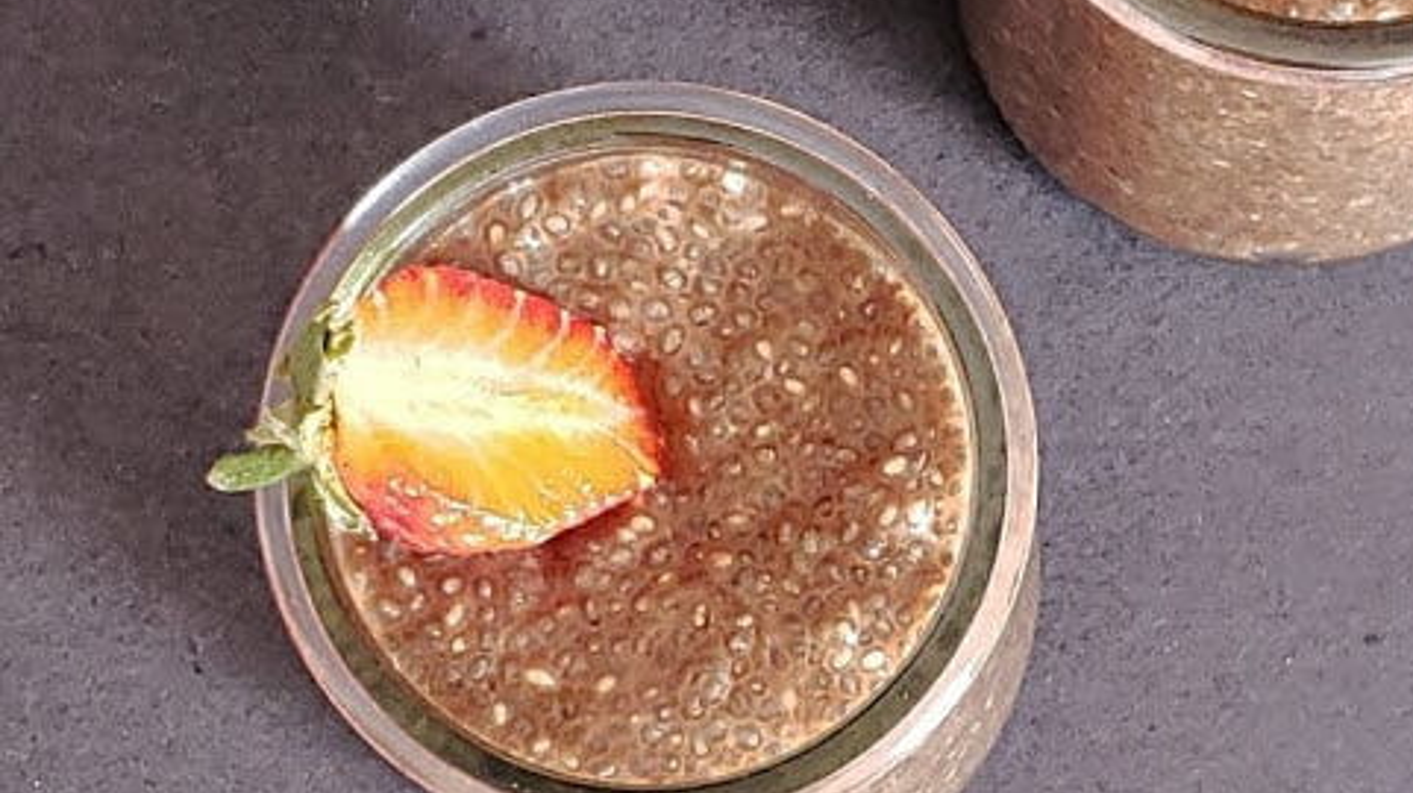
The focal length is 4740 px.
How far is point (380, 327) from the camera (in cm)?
45.8
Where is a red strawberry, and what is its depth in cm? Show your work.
Pixel: (456, 418)
Opposite edges: (221, 459), (650, 418)
Apparent size = √((650 - 221)² + (459 - 418)²) = 431 px
Actual size ≈ 4.2 cm
Distance from the camera = focal length × actual size / apparent size = 4740 × 4.2 / 431 = 46.2 cm
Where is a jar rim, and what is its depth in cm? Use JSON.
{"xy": [944, 301], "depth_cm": 46.8}
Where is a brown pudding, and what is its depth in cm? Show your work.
Pixel: (738, 497)
Opposite edges: (591, 779), (803, 186)
Apparent size = √((803 - 591)² + (779 - 186)²) = 630 px
Actual size ≈ 6.1 cm
Distance from the camera = focal length × actual size / apparent size = 4740 × 6.1 / 630 = 45.9 cm
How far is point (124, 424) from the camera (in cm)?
51.5
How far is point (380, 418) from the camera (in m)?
0.457
